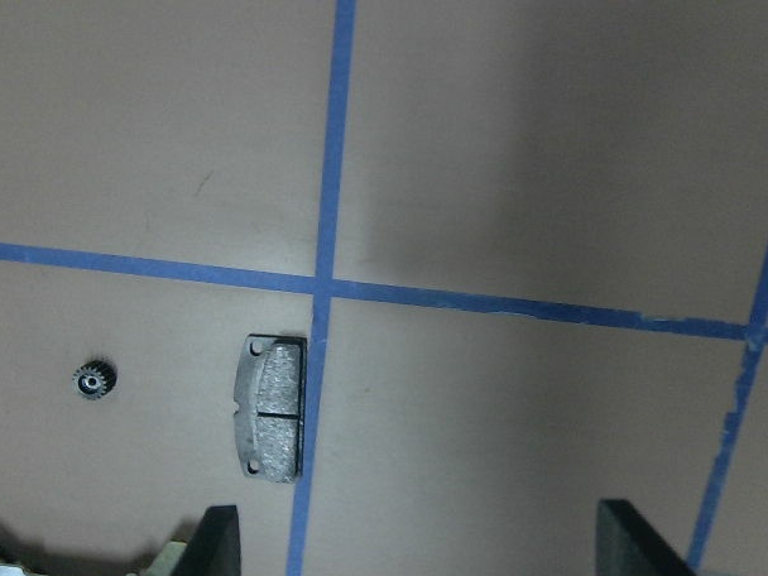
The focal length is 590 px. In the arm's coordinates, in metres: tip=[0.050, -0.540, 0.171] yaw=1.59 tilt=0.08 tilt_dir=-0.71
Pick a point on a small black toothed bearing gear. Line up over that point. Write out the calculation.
Small black toothed bearing gear: at (94, 379)
Where the gripper would land: (408, 353)
Error right in the image ≈ -0.183 m
Error up in the image ≈ -0.012 m
Image right, in the arm's axes = (cos(yaw), sin(yaw)) = (cos(1.59), sin(1.59)) = (-0.019, 1.000)
Image up, in the arm's axes = (-sin(yaw), cos(yaw)) = (-1.000, -0.019)
Move = error right · image right + error up · image up = -0.183 · (-0.019, 1.000) + (-0.012) · (-1.000, -0.019) = (0.015, -0.183) m
Target = tip + move = (0.050, -0.540) + (0.015, -0.183) = (0.065, -0.723) m
Length of the move = √(0.015² + (-0.183)²) = 0.184 m
Lined up before moving (within 0.02 m)? 0.184 ≥ 0.02, so no
